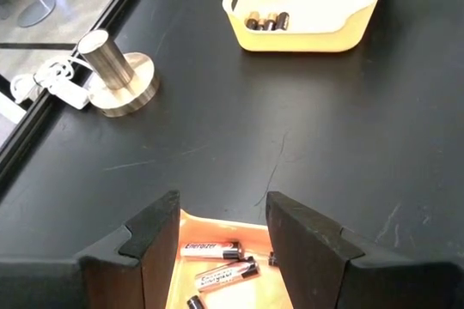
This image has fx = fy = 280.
<question>If this photo were printed on thin paper, held up to a light and viewed from the back, on which side would the yellow tray at pixel (338, 37) be: right or left?</question>
<answer>left</answer>
<question>Suppose I mirror this picture across its horizontal axis. Would the yellow tray at pixel (338, 37) then appear on the left or right?</question>
<answer>right</answer>
